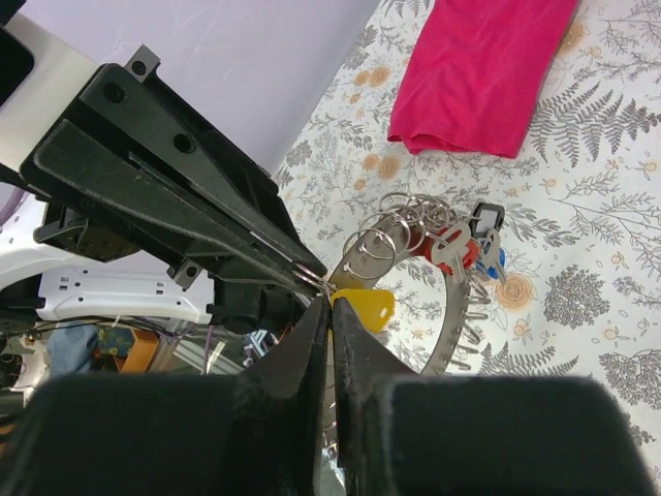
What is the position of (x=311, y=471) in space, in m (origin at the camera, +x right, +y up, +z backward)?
(-0.004, -0.037, -0.069)

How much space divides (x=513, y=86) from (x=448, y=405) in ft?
1.770

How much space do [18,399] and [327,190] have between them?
4.329 feet

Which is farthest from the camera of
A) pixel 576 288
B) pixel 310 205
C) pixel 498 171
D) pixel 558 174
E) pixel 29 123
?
pixel 310 205

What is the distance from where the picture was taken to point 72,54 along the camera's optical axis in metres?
0.159

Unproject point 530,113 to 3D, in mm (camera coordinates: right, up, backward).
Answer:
(231, 164, -472)

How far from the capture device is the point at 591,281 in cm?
39.3

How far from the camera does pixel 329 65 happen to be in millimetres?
807

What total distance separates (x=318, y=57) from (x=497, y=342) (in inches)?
25.05

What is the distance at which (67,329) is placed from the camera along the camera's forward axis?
983 mm

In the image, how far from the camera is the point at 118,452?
0.100ft

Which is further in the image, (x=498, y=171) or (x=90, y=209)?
(x=498, y=171)

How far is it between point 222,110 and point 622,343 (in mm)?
697

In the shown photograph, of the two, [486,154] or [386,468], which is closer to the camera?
[386,468]

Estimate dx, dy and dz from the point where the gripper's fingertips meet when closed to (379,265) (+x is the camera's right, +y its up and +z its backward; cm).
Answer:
(2.0, 1.3, -2.2)

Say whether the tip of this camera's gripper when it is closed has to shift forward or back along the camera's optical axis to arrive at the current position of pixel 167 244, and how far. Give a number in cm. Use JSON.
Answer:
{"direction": "forward", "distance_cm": 4.9}

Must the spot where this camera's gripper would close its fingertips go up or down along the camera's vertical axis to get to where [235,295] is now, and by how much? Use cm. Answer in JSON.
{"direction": "down", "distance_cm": 3.8}

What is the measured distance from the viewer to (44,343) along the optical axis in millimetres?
1228

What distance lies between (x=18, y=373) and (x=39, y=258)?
1192 millimetres

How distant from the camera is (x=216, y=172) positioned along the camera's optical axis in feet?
0.552

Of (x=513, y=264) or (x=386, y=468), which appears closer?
(x=386, y=468)

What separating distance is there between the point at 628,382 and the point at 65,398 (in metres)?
0.440

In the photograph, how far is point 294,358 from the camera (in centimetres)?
8.7

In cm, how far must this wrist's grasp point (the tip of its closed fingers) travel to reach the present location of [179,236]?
9.4

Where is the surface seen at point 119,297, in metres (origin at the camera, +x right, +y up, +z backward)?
(-0.257, -0.053, -0.481)

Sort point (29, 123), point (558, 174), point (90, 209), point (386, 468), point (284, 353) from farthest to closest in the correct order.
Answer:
point (558, 174)
point (90, 209)
point (29, 123)
point (284, 353)
point (386, 468)

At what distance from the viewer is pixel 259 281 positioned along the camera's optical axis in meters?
0.196
